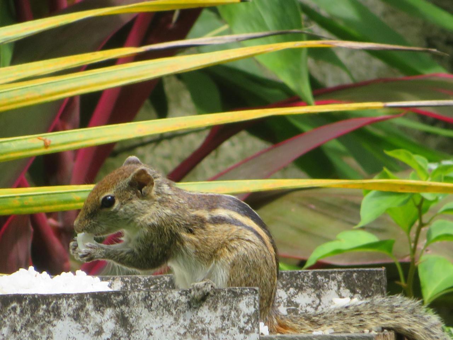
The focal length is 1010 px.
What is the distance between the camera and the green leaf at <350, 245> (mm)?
~539 millimeters

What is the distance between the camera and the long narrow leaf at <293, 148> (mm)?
~644 millimeters

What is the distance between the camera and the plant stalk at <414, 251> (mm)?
~563 millimeters

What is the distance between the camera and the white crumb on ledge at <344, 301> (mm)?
~477 millimeters

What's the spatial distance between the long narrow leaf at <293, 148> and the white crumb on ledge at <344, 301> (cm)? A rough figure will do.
~18 centimeters

